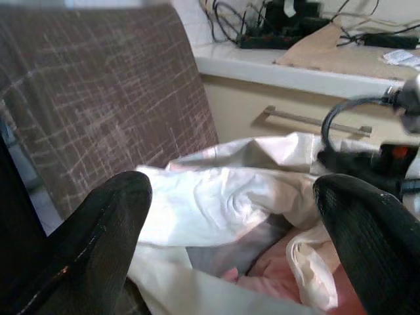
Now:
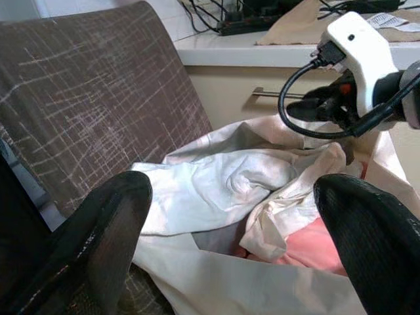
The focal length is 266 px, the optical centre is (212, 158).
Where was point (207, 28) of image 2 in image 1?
[226, 39]
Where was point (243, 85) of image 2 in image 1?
[256, 101]
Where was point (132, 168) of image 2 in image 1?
[137, 169]
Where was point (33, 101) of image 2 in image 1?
[44, 90]
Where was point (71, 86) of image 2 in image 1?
[85, 79]
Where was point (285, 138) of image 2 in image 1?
[293, 161]
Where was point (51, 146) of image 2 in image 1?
[55, 138]
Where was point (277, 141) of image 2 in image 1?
[284, 163]
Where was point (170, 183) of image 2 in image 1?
[172, 192]
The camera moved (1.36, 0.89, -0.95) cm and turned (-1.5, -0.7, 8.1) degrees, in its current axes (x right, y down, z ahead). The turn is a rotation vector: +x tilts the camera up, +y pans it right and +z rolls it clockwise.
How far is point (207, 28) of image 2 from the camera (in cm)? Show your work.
Same point in image 1: (226, 39)
Lens distortion: small
Corrected for the turn = (226, 39) rotated by (1.5, 0.7, -8.1) degrees = (212, 29)
Parallax in x = 212 − 207 = 5 px, too small to triangulate
Estimated depth ≈ 78.4 cm
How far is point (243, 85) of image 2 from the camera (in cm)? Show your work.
Same point in image 1: (256, 101)
Lens distortion: small
Corrected for the turn = (256, 101) rotated by (1.5, 0.7, -8.1) degrees = (251, 88)
Parallax in x = 251 − 243 = 8 px, too small to triangulate
Estimated depth ≈ 57.0 cm
